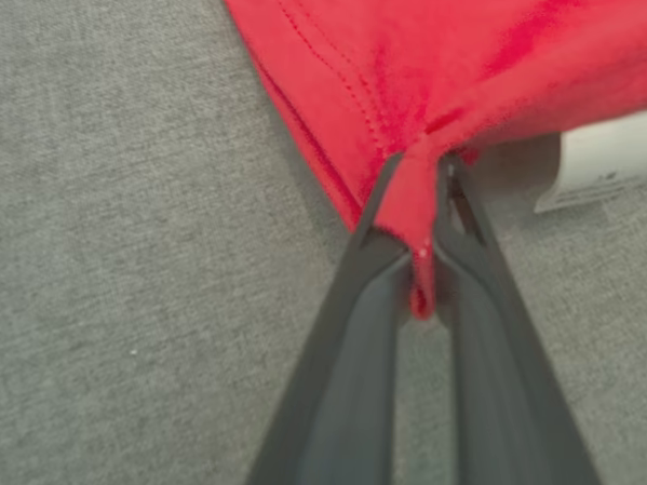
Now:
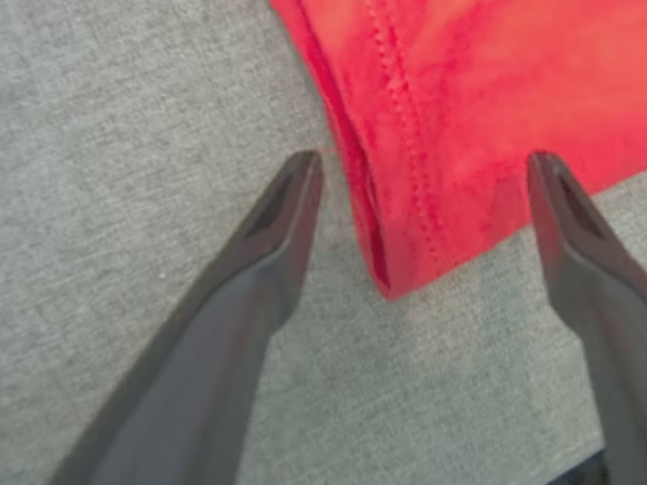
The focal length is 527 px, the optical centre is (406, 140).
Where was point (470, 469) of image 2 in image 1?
out of view
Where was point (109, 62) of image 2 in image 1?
[127, 148]
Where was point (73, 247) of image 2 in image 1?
[54, 316]
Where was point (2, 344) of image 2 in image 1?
out of view
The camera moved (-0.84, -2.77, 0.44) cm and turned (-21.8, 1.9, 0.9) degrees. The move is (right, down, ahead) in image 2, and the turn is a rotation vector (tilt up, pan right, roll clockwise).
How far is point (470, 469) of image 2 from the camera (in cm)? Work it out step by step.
Match in image 1: out of view, so can't triangulate
Estimated depth: about 13.1 cm
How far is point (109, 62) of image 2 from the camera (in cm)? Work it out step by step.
Match in image 1: (127, 148)
Lens distortion: small
With the camera's turn undone = (127, 148) rotated by (21.8, -1.9, -0.9) degrees = (82, -58)
Parallax in y = -58 - 62 = -120 px
Pixels from centre = -58 - 140 = -198 px
Depth = (focal length * move down - pixels from centre * move ahead) / parallax = (527 * (-2.77) - (-198) * 0.44) / (-120) = (-1459.79 - (-87.12)) / (-120) = -1372.67 / (-120) = 11.4 cm
